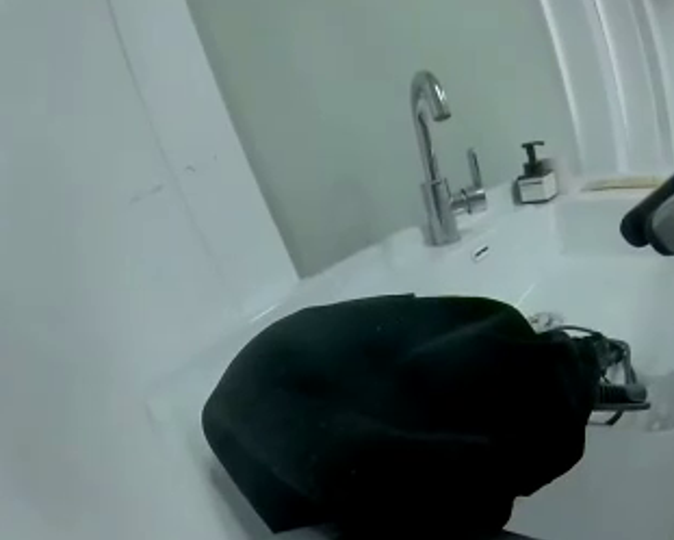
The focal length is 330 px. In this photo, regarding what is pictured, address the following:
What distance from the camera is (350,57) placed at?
67.6 cm

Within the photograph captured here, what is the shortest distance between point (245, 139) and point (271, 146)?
47 millimetres

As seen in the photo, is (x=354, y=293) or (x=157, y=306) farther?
(x=354, y=293)

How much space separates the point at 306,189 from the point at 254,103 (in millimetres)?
181

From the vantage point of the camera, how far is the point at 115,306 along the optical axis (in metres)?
0.358

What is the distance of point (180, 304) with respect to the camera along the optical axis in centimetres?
39.3

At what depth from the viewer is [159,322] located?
1.246 ft

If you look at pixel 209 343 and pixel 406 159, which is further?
pixel 406 159

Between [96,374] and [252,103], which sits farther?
[252,103]

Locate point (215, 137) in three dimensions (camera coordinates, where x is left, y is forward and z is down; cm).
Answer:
(15.2, 41.4, -16.8)

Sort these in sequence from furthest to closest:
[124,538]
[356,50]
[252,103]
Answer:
[356,50] > [252,103] > [124,538]

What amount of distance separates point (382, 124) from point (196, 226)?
48.3 cm

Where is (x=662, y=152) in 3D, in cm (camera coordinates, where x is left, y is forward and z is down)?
(-173.2, 131.9, -78.5)

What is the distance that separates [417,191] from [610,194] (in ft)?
1.431

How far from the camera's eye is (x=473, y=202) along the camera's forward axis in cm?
51.8

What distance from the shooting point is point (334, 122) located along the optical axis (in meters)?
0.659

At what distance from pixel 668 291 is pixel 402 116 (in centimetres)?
64.4

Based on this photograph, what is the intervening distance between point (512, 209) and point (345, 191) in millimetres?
378

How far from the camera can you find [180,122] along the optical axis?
0.395 m

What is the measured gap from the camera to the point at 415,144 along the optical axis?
75.6cm

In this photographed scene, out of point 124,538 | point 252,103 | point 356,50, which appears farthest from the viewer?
point 356,50

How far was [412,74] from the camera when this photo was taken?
2.485ft

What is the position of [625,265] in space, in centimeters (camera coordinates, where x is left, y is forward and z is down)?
(-54.1, 49.1, -3.9)
